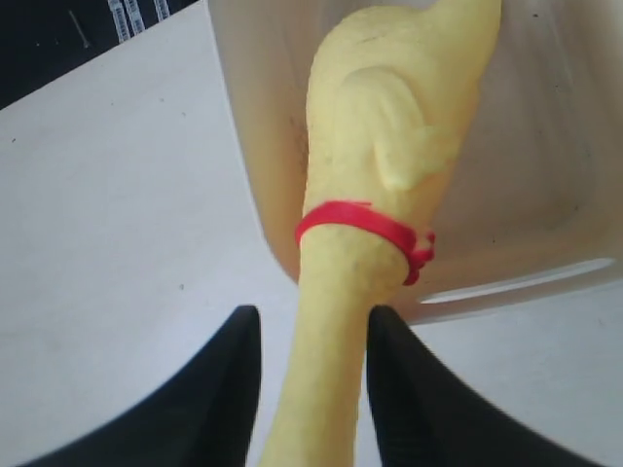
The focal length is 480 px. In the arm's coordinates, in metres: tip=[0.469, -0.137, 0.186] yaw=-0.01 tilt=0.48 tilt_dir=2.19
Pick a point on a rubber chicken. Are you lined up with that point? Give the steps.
Rubber chicken: at (396, 72)
Spot straight below the gripper: (345, 316)
Gap right in the picture: about 0.013 m
Gap up in the picture: about 0.083 m
Picture right, in the arm's axes = (cos(yaw), sin(yaw)) = (cos(-0.01), sin(-0.01)) = (1.000, -0.010)
Picture up, in the arm's axes = (-sin(yaw), cos(yaw)) = (0.010, 1.000)
Move = gap right * picture right + gap up * picture up = 0.013 * (1.000, -0.010) + 0.083 * (0.010, 1.000) = (0.014, 0.083) m
Target = tip + move = (0.469, -0.137) + (0.014, 0.083) = (0.483, -0.054) m
Distance to move = sqrt(0.014^2 + 0.083^2) = 0.084 m
Lined up (within 0.02 m)? 0.084 >= 0.02, so no
